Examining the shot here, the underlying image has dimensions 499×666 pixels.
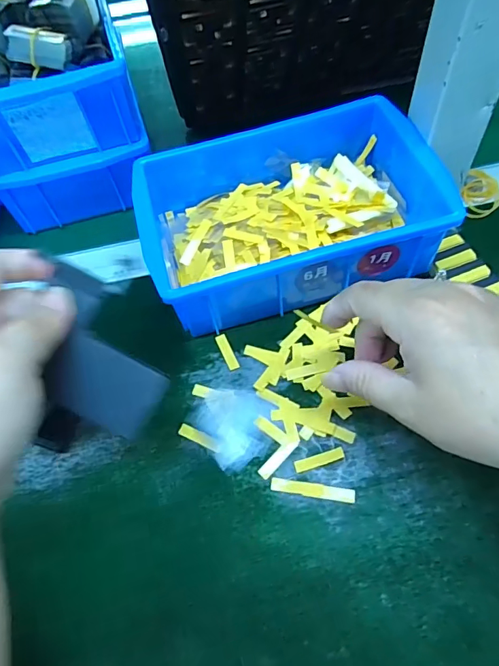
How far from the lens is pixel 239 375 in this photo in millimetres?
305

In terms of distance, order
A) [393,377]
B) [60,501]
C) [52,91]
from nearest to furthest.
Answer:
[393,377] < [60,501] < [52,91]

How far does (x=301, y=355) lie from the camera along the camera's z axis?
0.31 m

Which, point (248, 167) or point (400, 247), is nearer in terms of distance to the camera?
point (400, 247)

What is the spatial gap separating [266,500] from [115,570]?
90 mm

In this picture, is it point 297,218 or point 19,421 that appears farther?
point 297,218

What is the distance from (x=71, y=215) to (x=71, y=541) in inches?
10.34

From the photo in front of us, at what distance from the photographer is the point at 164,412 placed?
0.29 m

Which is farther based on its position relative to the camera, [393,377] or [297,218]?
[297,218]

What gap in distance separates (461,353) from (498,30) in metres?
0.20

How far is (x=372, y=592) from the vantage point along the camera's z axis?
0.762 ft

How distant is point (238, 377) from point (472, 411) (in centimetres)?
15.7

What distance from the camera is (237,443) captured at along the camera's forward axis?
10.93 inches

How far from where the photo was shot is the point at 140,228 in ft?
0.97

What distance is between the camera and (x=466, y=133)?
0.995 feet

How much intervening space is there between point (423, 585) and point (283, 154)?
306 mm

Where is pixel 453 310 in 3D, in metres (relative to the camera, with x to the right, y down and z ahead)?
(0.086, -0.010, 0.189)

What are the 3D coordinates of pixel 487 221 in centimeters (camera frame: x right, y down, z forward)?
(18.9, -8.8, 35.7)

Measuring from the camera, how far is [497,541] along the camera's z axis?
0.788 feet

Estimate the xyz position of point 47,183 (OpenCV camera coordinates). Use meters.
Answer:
(-0.162, -0.120, 0.361)

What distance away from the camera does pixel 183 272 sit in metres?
0.33

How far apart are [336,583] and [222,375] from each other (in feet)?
0.46

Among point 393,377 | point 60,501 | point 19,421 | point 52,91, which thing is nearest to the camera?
point 19,421
